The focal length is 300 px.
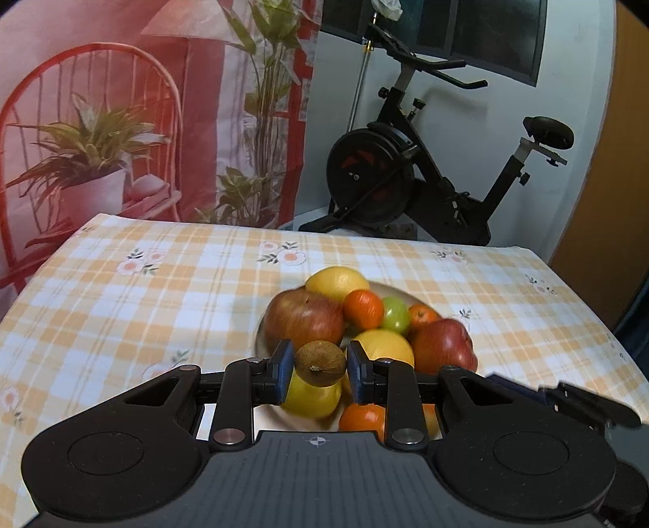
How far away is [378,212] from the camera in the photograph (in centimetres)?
141.0

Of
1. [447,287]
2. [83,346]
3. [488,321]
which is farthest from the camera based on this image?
[447,287]

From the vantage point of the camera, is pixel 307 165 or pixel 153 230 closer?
pixel 153 230

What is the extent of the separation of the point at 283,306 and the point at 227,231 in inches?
9.88

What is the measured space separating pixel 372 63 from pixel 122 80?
1.45 metres

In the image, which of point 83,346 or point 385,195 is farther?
point 385,195

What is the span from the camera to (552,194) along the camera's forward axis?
1033 millimetres

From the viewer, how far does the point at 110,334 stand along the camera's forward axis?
0.806 feet

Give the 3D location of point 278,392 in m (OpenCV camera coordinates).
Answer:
(-0.014, 0.041, 0.099)

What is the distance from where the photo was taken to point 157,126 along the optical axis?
0.50m

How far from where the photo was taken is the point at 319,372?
0.453 feet

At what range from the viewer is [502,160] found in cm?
113.8

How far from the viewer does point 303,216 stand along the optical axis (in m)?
1.62

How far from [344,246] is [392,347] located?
254 millimetres

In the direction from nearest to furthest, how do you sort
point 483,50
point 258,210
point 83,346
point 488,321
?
point 83,346, point 488,321, point 258,210, point 483,50

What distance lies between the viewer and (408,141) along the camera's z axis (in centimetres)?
116.9

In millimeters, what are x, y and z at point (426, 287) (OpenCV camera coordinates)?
(144, 17, 385)

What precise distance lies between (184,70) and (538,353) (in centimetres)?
77.7

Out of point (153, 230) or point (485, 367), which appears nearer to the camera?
point (485, 367)

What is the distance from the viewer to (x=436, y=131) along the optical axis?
131.5 cm

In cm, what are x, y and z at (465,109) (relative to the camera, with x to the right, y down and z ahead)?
(70.1, -78.9, 116.4)

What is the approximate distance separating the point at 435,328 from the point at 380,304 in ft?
0.17

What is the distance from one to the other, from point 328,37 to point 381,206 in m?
0.90
